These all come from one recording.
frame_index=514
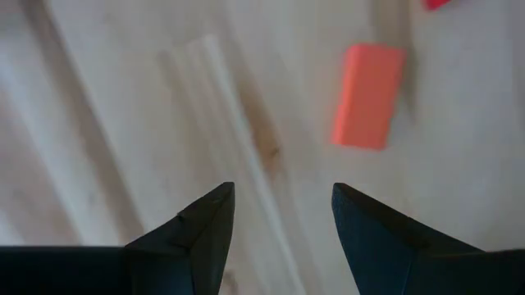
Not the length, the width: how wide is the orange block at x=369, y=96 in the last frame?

About 0.033 m.

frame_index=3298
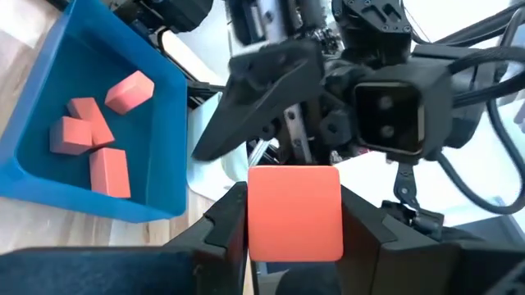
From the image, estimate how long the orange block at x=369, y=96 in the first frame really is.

It's 0.062 m long.

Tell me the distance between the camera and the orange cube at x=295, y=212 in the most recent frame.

I'd estimate 0.086 m.

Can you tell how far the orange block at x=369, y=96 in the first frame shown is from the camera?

The depth is 0.159 m.

